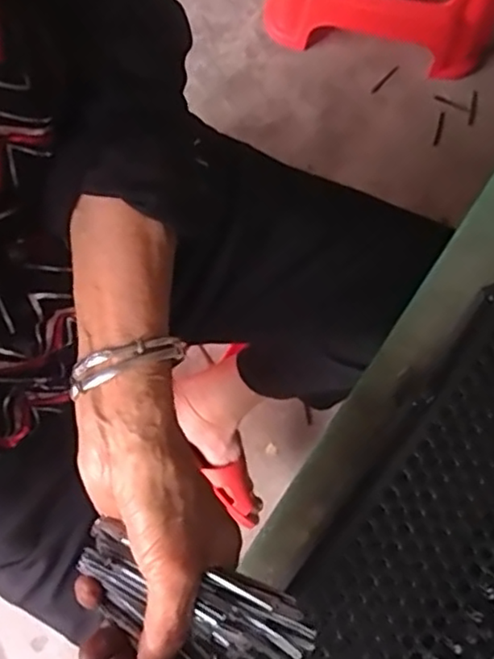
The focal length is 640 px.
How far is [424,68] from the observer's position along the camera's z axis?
117.1 cm

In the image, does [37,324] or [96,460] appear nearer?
[96,460]

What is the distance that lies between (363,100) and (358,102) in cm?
1.0

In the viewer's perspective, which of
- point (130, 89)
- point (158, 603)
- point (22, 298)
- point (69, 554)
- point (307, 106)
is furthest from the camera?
point (307, 106)

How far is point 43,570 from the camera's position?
49.2cm

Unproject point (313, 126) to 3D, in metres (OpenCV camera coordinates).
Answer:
(0.119, -0.362, 1.130)

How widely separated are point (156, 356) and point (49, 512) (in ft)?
0.71

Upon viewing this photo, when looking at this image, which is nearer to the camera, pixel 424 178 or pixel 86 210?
pixel 86 210

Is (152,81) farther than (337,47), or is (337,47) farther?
(337,47)

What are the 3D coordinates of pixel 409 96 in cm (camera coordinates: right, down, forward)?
(30.0, -43.0, 117.3)

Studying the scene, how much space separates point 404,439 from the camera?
15.41 inches

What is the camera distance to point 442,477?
0.38 m

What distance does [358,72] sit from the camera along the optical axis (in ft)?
3.84

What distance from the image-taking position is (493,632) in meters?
0.36

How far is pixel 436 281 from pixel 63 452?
305mm

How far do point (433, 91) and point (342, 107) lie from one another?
6.71 inches

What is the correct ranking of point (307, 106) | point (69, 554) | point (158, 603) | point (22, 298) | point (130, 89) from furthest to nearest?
point (307, 106), point (69, 554), point (22, 298), point (130, 89), point (158, 603)

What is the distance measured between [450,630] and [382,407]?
14.8 cm

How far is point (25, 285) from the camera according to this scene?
1.244ft

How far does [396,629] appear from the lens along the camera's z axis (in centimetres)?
36.5

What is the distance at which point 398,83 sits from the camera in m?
1.17

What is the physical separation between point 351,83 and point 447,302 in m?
0.81

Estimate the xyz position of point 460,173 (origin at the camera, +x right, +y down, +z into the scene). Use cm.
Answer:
(38.4, -28.2, 115.1)
